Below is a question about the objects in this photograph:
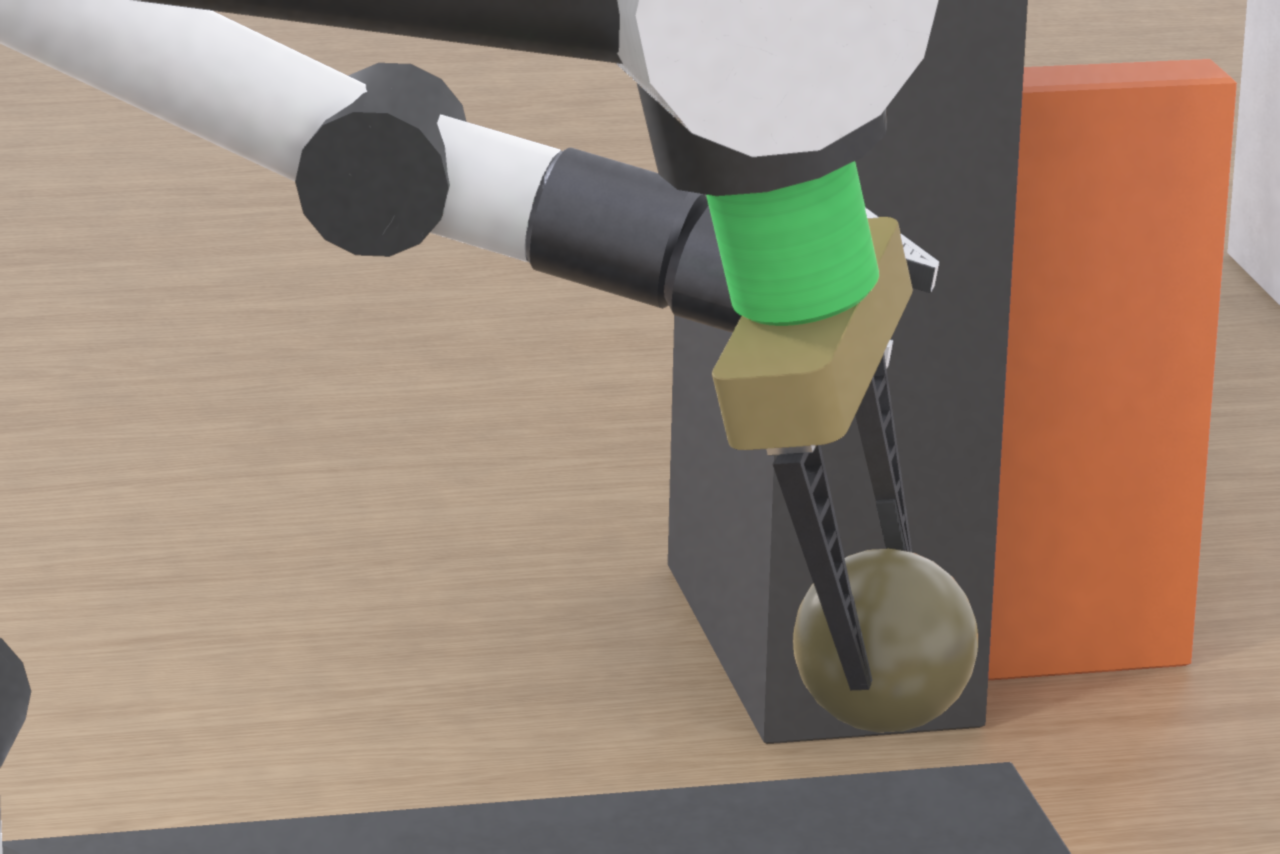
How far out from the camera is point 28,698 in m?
1.780

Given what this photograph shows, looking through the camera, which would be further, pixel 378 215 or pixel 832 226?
pixel 378 215

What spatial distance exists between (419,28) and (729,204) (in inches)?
5.32

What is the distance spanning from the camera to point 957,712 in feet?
12.025

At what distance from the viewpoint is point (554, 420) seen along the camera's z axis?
4.319 meters

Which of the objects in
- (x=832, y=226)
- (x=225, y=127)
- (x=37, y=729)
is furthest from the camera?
(x=37, y=729)

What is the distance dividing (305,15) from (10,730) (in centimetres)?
49.3

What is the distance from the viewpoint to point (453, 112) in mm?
1704

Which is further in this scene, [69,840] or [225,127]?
[69,840]

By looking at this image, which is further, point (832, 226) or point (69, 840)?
point (69, 840)

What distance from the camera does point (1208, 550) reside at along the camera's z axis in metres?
4.049

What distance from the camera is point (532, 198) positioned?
165.9cm

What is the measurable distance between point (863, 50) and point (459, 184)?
1.040 ft

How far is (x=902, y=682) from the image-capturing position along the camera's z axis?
150.6 cm

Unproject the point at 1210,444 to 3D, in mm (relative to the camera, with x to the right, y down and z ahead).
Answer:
(580, 18, 4298)

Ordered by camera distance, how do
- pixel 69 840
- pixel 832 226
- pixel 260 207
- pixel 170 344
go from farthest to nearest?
1. pixel 260 207
2. pixel 170 344
3. pixel 69 840
4. pixel 832 226

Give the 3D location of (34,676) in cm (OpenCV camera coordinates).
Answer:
(-53.4, 22.0, 373.4)

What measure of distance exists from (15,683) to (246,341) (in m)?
2.755

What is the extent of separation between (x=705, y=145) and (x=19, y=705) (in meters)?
0.497

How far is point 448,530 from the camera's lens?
405.3cm

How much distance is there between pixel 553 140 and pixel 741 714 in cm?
159.9

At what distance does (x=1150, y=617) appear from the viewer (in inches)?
148.65

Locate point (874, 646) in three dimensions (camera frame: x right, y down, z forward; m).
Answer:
(0.083, 0.078, 1.503)
